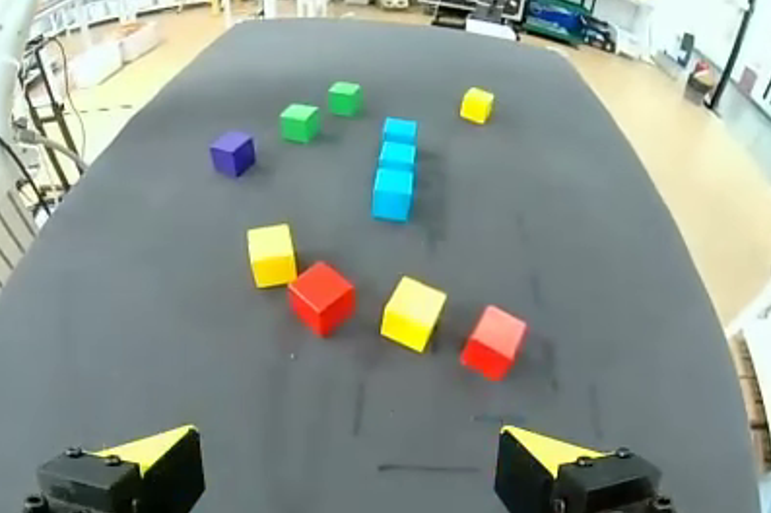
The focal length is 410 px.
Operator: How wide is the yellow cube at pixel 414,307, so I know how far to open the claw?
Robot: 1.2 in.
